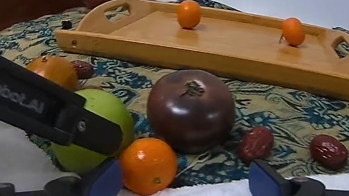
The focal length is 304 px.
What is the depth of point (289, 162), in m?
0.21
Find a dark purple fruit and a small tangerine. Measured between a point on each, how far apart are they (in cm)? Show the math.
Dark purple fruit: at (190, 112), depth ≈ 20.5 cm
Small tangerine: at (148, 166), depth ≈ 17.1 cm
Difference across the image ≈ 3.8 cm
Depth difference = 20.5 - 17.1 = 3.4 cm
Distance = √(difference across the image² + depth difference²) = √(3.8² + 3.4²) = 5.1 cm
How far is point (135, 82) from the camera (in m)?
0.31
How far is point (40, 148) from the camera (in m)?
0.21
